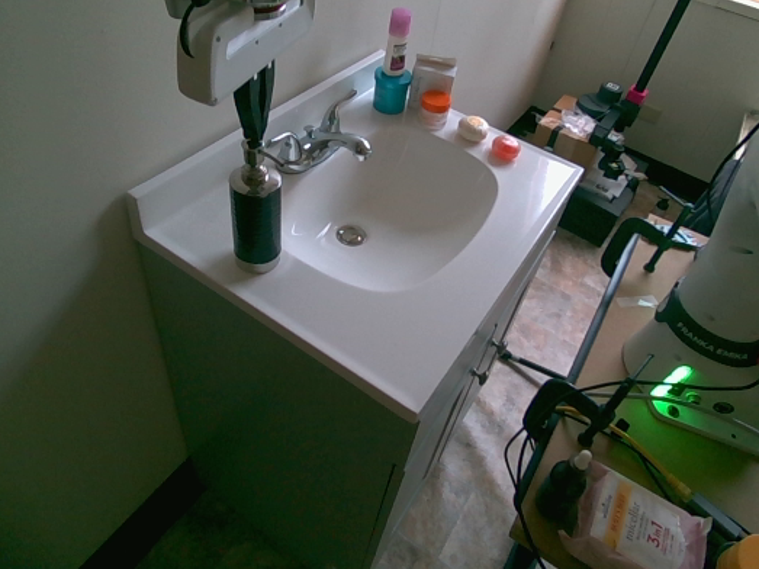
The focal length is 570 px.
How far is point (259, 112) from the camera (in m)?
0.624
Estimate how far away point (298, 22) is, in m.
0.614
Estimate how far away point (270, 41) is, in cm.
57.5
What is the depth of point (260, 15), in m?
0.530
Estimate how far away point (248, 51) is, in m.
0.544
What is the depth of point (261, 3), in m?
0.511
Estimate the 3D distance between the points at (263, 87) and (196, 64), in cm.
12.1
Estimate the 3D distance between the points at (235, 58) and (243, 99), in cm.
8.4
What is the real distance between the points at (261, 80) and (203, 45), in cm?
12.0
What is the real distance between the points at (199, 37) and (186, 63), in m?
0.029
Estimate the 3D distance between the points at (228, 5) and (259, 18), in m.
0.032
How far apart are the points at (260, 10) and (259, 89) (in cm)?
9.5
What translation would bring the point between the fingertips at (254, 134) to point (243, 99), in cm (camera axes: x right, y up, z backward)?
-0.1, 2.9, 5.0
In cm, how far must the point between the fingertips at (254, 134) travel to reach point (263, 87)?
6.6
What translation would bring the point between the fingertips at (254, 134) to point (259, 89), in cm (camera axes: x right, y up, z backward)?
1.7, 3.9, 5.3
